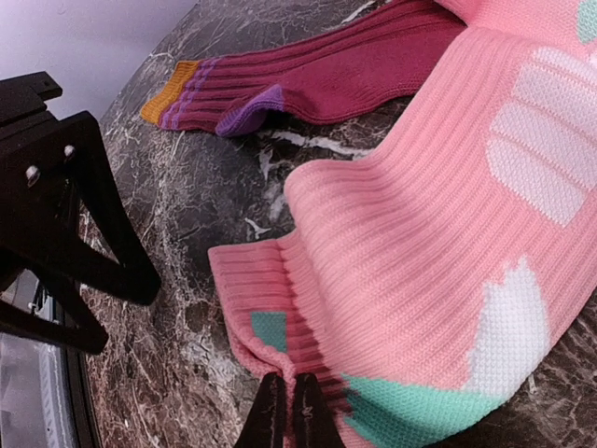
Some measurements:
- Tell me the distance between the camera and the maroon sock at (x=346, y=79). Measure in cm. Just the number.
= 13.8
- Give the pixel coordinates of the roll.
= No roll in view.
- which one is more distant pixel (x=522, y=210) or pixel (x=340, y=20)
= pixel (x=340, y=20)
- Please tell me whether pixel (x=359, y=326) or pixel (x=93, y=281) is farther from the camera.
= pixel (x=93, y=281)
